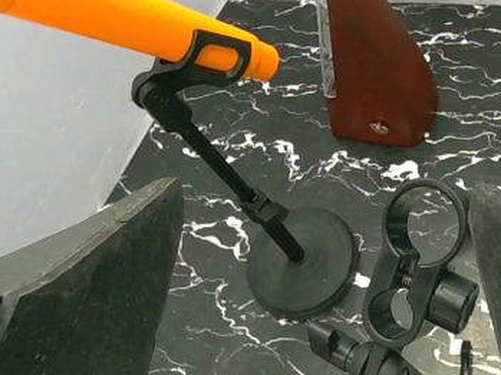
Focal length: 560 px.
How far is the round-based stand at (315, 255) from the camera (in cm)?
54.5
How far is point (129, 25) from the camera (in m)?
0.29
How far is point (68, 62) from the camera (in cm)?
62.9
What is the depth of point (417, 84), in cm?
59.6
